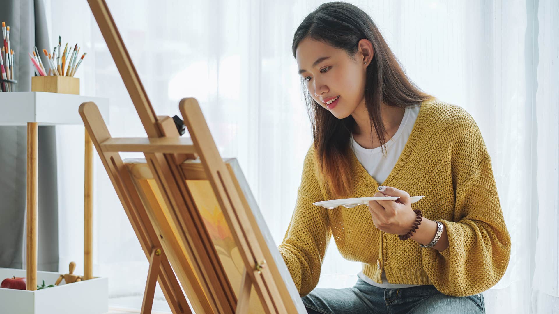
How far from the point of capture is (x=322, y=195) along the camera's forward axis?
1466 mm

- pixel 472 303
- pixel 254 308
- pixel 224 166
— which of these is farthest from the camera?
pixel 472 303

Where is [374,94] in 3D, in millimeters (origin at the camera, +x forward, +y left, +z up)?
(1344, -269, 179)

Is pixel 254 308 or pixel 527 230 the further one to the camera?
pixel 527 230

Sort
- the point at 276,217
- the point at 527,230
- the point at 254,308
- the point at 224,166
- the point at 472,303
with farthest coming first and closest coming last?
the point at 276,217 → the point at 527,230 → the point at 472,303 → the point at 254,308 → the point at 224,166

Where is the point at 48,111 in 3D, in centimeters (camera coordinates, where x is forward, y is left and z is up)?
(180, 88, 17)

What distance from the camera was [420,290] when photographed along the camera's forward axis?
127cm

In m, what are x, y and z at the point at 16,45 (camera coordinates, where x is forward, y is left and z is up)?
(2.27, 1.26, 0.54)

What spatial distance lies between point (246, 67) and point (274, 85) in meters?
0.17

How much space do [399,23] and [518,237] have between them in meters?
1.00

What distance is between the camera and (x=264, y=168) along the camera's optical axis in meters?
2.23

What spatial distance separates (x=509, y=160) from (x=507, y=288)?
1.70ft

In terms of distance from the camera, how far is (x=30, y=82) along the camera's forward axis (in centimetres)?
235

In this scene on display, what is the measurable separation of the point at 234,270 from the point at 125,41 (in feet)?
6.09

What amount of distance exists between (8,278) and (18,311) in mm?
242

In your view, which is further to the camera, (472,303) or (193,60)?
(193,60)

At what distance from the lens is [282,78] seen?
2.17 meters

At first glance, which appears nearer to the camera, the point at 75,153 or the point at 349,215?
the point at 349,215

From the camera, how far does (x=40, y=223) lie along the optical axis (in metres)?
2.38

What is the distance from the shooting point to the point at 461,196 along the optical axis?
122cm

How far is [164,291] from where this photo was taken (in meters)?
1.02

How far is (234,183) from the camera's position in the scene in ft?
2.48

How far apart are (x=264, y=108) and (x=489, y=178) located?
121 cm
